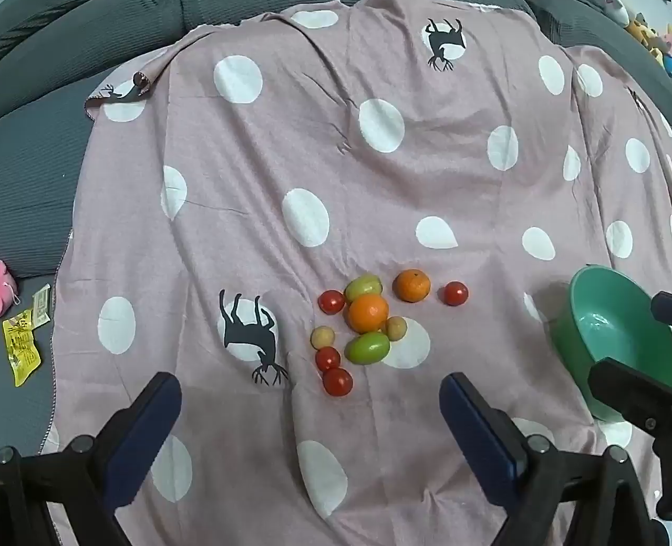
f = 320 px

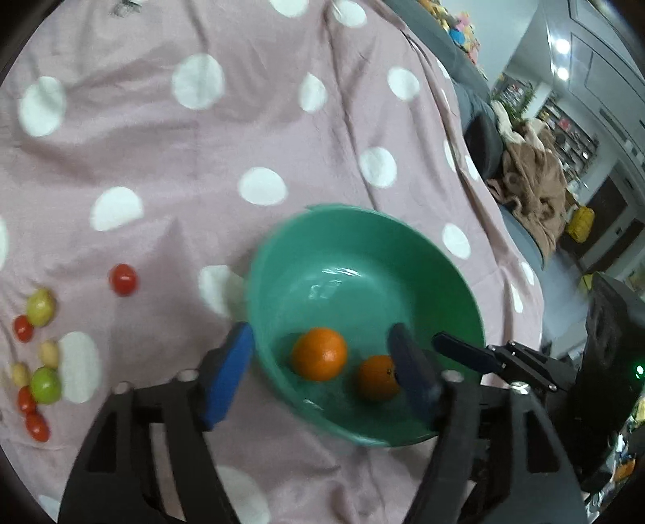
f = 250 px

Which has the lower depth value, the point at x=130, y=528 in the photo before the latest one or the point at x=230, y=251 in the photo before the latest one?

In the depth comparison of the point at x=130, y=528 in the photo before the latest one and the point at x=230, y=251 in the photo before the latest one, the closer one is the point at x=130, y=528 in the photo before the latest one.

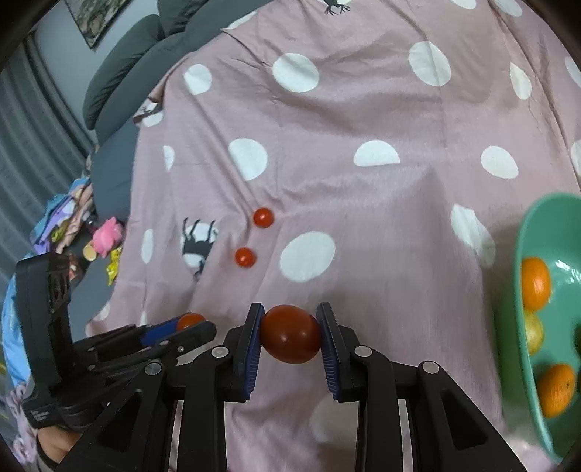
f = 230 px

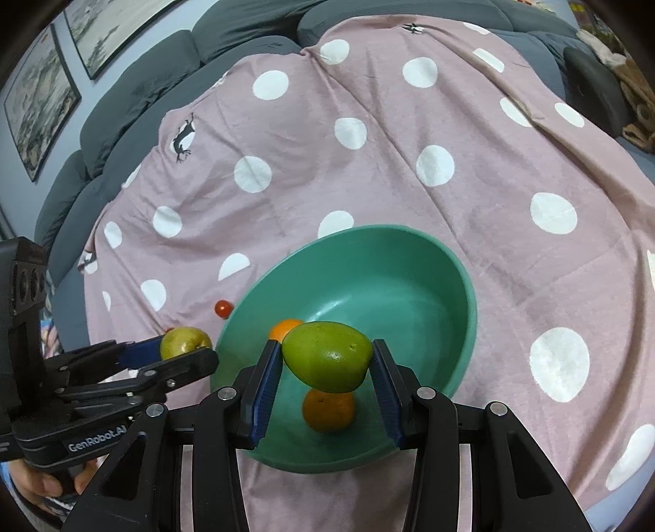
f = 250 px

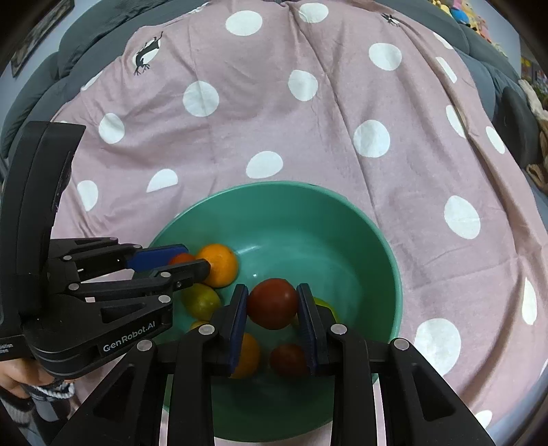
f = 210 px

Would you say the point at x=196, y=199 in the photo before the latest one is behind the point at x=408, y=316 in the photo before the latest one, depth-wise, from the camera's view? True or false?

True.

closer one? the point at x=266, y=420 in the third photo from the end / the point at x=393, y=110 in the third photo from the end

Of the point at x=266, y=420 in the third photo from the end and the point at x=393, y=110 in the third photo from the end, the shallower in depth is the point at x=266, y=420 in the third photo from the end.

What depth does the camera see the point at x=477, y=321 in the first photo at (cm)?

The picture puts the point at x=477, y=321 in the first photo at a depth of 36.7 cm.

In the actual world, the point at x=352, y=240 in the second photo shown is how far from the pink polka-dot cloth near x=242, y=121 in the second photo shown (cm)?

As the crow flies, the point at x=352, y=240 in the second photo shown to the pink polka-dot cloth near x=242, y=121 in the second photo shown is 22.7 cm.

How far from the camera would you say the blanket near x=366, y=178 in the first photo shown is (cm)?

The camera is separated from the blanket near x=366, y=178 in the first photo shown by 42.0 cm.

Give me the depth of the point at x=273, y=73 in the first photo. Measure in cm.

The point at x=273, y=73 in the first photo has a depth from the camera of 34.2 cm.

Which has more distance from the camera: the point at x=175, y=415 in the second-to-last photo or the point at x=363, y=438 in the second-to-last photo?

Looking at the point at x=363, y=438 in the second-to-last photo and the point at x=175, y=415 in the second-to-last photo, the one further back is the point at x=363, y=438 in the second-to-last photo.

